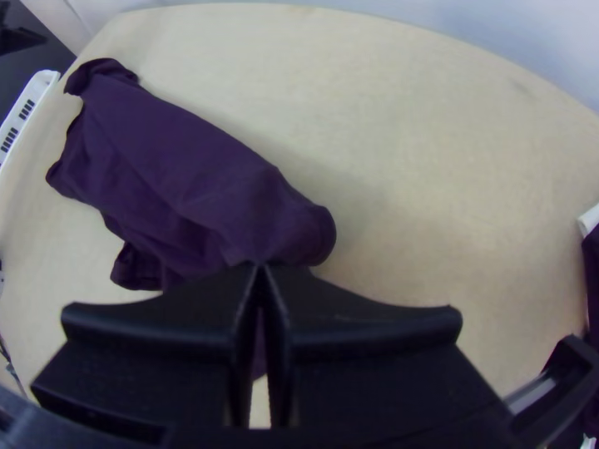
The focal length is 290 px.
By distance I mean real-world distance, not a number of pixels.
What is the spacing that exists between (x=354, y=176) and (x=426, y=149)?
0.232 feet

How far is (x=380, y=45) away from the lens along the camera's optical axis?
0.27 metres

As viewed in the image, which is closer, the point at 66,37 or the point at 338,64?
the point at 338,64

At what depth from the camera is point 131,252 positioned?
0.21m

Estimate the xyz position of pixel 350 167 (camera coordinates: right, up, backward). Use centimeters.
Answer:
(4.4, 4.8, -24.0)

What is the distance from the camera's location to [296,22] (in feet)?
1.01

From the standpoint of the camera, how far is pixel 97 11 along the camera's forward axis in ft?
1.78

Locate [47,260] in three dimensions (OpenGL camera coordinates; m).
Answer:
(-0.360, -0.068, -0.293)

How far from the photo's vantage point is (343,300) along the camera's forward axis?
6.1 centimetres

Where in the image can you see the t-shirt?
(197, 175)

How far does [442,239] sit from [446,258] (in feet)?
0.05

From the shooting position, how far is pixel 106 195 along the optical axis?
9.07 inches

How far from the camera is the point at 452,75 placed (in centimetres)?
24.2

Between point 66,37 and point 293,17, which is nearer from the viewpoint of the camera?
point 293,17

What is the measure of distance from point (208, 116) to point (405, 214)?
229 mm

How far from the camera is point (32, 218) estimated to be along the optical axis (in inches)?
12.94

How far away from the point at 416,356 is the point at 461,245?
192 mm

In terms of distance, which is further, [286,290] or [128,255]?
[128,255]
